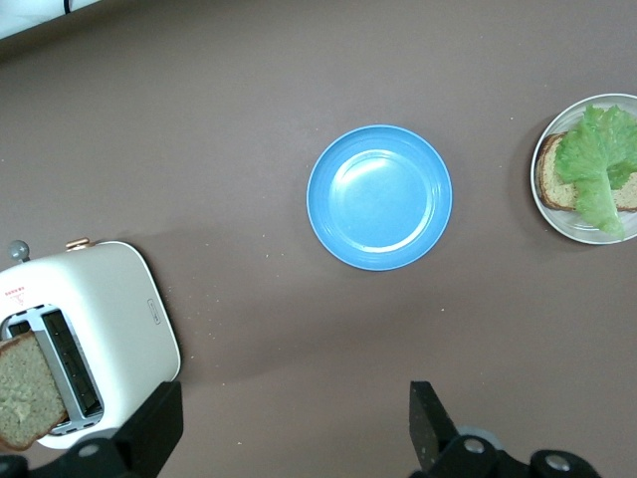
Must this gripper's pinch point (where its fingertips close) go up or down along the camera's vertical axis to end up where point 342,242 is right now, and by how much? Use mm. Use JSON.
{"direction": "up", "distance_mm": 63}

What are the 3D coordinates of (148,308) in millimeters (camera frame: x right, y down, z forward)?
(-241, 90, 535)

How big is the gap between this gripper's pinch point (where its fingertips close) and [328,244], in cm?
38.8

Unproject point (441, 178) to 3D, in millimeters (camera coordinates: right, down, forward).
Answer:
(165, -89, 530)

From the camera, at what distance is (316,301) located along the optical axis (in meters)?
0.575

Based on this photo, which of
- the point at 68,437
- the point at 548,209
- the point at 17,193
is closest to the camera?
the point at 68,437

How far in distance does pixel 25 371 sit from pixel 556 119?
2.335ft

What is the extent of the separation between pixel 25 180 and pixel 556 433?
2.920ft

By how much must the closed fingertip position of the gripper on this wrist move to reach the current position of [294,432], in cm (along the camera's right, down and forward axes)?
(-3.3, 23.4, 43.6)

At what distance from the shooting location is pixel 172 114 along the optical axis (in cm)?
55.5

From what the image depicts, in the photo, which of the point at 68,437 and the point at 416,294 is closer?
the point at 68,437

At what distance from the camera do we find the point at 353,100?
1.774 feet

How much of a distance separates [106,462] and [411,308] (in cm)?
50.9

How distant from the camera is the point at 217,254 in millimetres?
574

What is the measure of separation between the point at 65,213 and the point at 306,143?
14.96 inches

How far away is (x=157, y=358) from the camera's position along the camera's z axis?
52.0 cm

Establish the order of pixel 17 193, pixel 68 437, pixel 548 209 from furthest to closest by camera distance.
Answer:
pixel 17 193 → pixel 548 209 → pixel 68 437

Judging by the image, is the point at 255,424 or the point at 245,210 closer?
the point at 245,210

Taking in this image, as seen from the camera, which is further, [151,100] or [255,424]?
[255,424]

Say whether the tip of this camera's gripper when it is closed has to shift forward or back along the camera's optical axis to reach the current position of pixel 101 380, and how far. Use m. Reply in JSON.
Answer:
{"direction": "forward", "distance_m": 0.267}

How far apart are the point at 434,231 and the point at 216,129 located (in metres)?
0.343

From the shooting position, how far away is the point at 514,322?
563 millimetres

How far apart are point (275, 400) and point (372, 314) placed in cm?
20.4

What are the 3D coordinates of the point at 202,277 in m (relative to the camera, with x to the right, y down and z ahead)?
(-0.179, 0.051, 0.579)

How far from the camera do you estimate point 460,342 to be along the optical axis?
0.571 metres

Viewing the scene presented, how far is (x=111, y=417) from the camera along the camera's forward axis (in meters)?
0.436

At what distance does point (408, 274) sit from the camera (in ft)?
1.850
